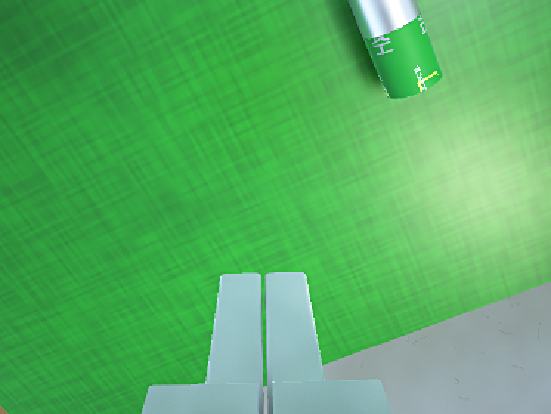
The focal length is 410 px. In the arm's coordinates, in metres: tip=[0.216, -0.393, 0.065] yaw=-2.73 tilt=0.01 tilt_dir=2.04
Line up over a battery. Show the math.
Battery: at (396, 34)
Going straight down, the gripper lands at: (261, 174)
Error right in the picture ≈ 0.058 m
Error up in the picture ≈ 0.074 m
Picture right, in the arm's axes = (cos(yaw), sin(yaw)) = (cos(-2.73), sin(-2.73)) = (-0.916, -0.400)
Picture up, in the arm's axes = (-sin(yaw), cos(yaw)) = (0.400, -0.916)
Move = error right · picture right + error up · picture up = 0.058 · (-0.916, -0.400) + 0.074 · (0.400, -0.916) = (-0.024, -0.091) m
New position = tip + move = (0.216, -0.393) + (-0.024, -0.091) = (0.192, -0.484) m
Length of the move = √((-0.024)² + (-0.091)²) = 0.094 m
Lined up to begin with (within 0.02 m)? 0.094 ≥ 0.02, so no
